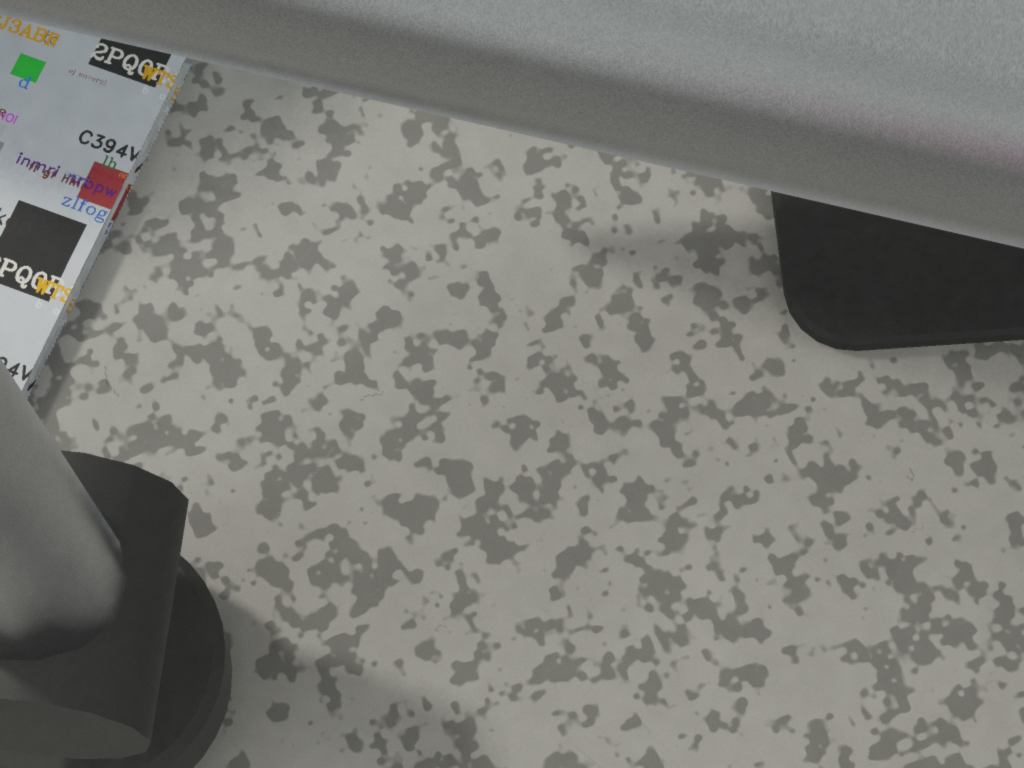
Q1. Camera-to-pixel <319, 243> range? Tell me briefly.
A1. Approximately 39 inches.

Q2. camera to pixel <27, 204> distance pls
Tell me briefly.
A2. 39 inches.

Q3. Depth to pixel <149, 215>, please. Tell me briefly.
A3. About 39 inches.

Q4. Can you see whether pixel <542, 147> or pixel <72, 650> is farther from the camera? Answer in a sentence.
A4. Pixel <542, 147> lies farther out.

Q5. Estimate the camera's range to pixel <25, 409>. Tell me briefly.
A5. Close to 27 inches.

Q6. Distance of pixel <25, 409> relative to pixel <72, 650>? Tell me briefly.
A6. Around 5 inches, point to point.

